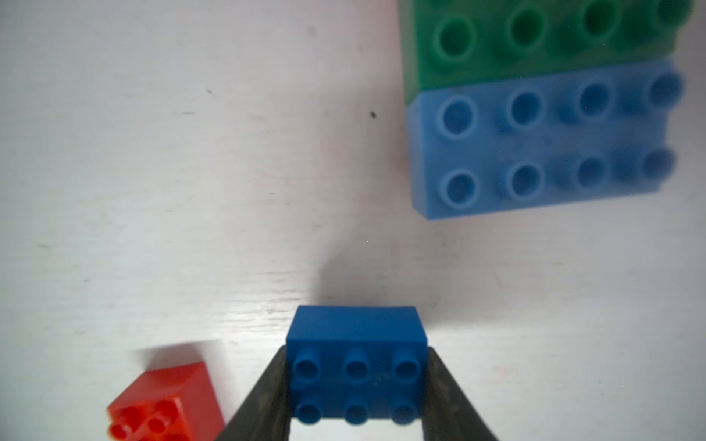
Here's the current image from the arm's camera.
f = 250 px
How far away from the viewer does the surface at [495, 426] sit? 12.7 cm
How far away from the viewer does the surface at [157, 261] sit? 10.8 cm
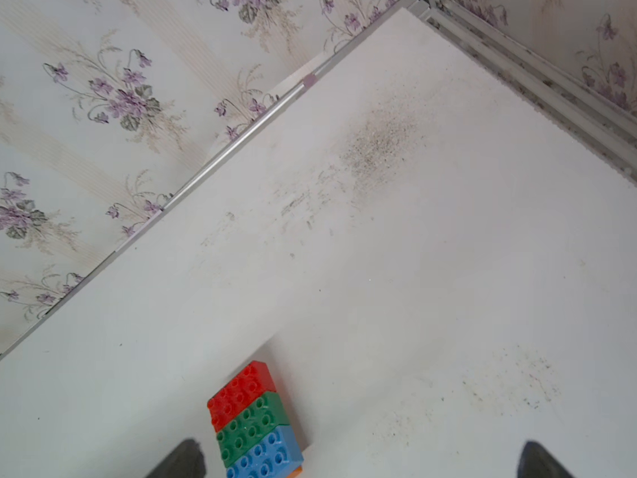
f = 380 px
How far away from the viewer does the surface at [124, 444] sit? 46.4 cm
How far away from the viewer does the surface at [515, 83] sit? 41.8 cm
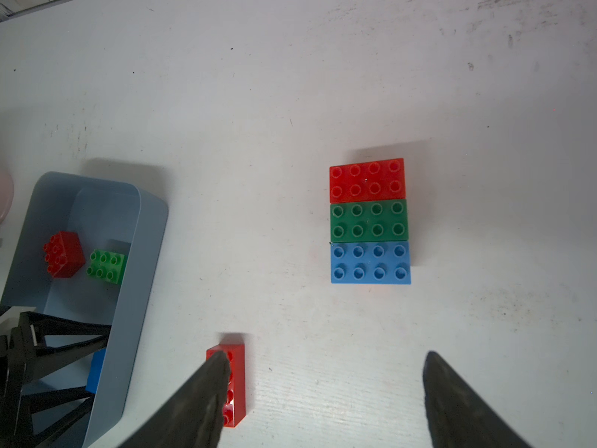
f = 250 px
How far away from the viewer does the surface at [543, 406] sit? 17.7 cm
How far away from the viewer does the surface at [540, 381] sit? 17.9 cm
